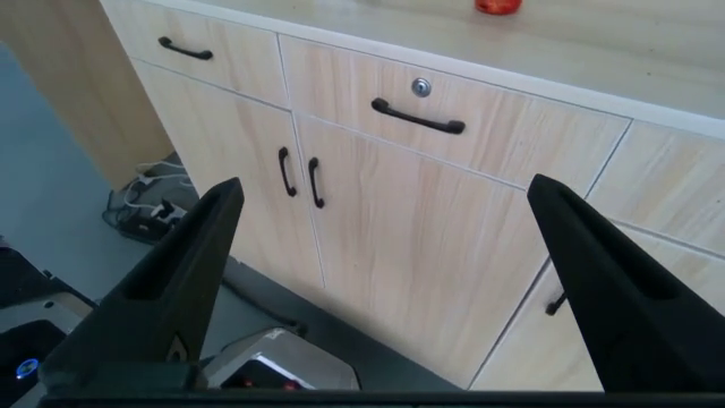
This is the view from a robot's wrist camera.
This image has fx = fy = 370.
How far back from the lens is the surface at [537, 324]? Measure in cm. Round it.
57 cm, roughly.
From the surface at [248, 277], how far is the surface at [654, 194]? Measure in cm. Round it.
roughly 115 cm
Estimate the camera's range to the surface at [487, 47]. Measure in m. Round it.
0.38 m, roughly.
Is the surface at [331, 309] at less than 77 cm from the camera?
Nope
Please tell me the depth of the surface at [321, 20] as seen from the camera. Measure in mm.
442 mm.
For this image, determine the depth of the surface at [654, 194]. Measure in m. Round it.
Looks like 0.35 m.
